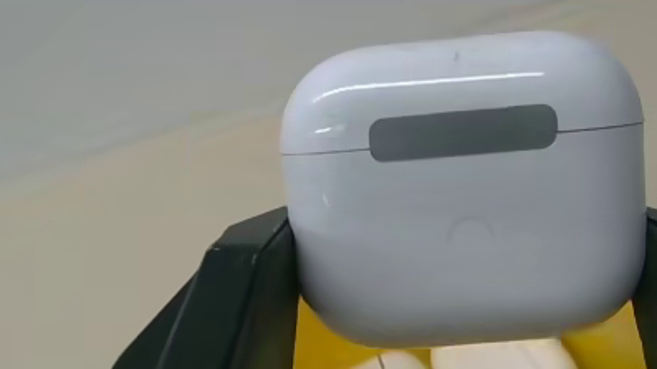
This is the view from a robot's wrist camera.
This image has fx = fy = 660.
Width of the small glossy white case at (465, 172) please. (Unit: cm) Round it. 5 centimeters
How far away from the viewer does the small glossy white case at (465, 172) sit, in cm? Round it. 9 centimeters
